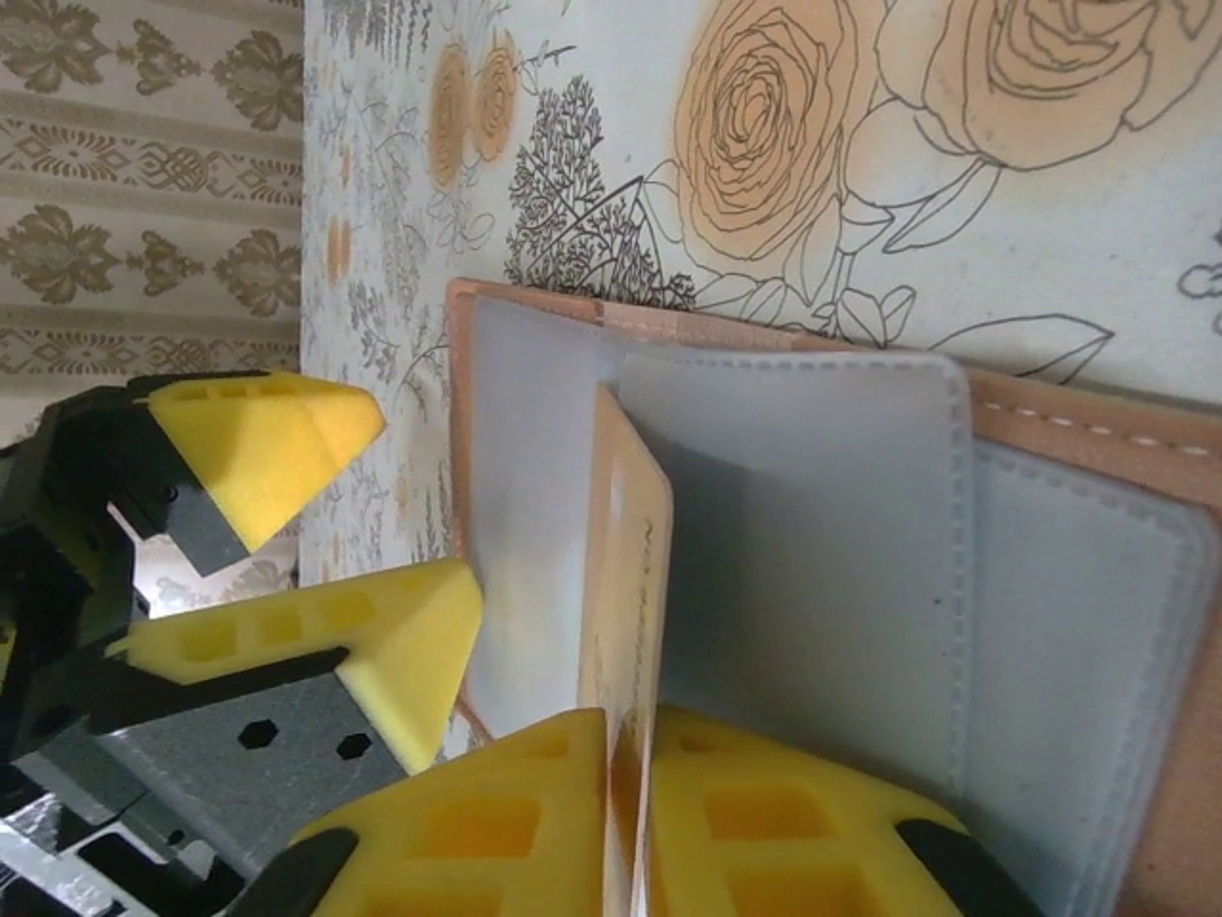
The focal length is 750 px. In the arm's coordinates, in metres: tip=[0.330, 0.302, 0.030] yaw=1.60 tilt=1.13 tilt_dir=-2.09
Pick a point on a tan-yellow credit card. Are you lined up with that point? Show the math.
Tan-yellow credit card: pixel (631, 488)
Spot straight below the gripper: (735, 720)
Offset right in the image ≈ 0.000 m
Offset up in the image ≈ 0.031 m
Image right, in the arm's axes = (cos(yaw), sin(yaw)) = (cos(1.60), sin(1.60)) = (-0.029, 1.000)
Image up, in the arm's axes = (-sin(yaw), cos(yaw)) = (-1.000, -0.029)
Move = offset right × image right + offset up × image up = 0.000 × (-0.029, 1.000) + 0.031 × (-1.000, -0.029) = (-0.031, -0.001) m
Target = tip + move = (0.330, 0.302) + (-0.031, -0.001) = (0.299, 0.301) m
Length of the move = √((-0.031)² + (-0.001)²) = 0.031 m
Lined up (within 0.02 m)? 0.031 ≥ 0.02, so no
